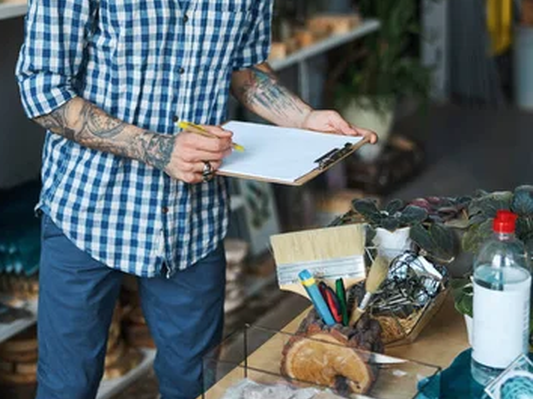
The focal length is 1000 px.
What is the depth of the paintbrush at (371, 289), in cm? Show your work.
Opposite edges: (381, 257), (352, 324)
Physical span parallel to the image plane ≈ 11.8 cm
Span in pixels = sqrt((381 - 352)^2 + (324 - 257)^2) = 73 px
Depth = focal length * physical span / span in pixels = 1000 * 11.8 / 73 = 161.6 cm
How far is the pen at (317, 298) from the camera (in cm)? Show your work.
Opposite edges: (302, 270), (331, 327)
Physical span parallel to the image plane ≈ 9.7 cm
Span in pixels = sqrt((331 - 302)^2 + (327 - 270)^2) = 64 px
Depth = focal length * physical span / span in pixels = 1000 * 9.7 / 64 = 151.6 cm
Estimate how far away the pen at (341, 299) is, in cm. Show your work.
Opposite edges: (339, 278), (345, 326)
Physical span parallel to the image plane ≈ 7.5 cm
Span in pixels = sqrt((345 - 339)^2 + (326 - 278)^2) = 48 px
Depth = focal length * physical span / span in pixels = 1000 * 7.5 / 48 = 156.2 cm
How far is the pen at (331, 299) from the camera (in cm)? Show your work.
Opposite edges: (322, 281), (341, 323)
Physical span parallel to the image plane ≈ 7.1 cm
Span in pixels = sqrt((341 - 322)^2 + (323 - 281)^2) = 46 px
Depth = focal length * physical span / span in pixels = 1000 * 7.1 / 46 = 154.3 cm
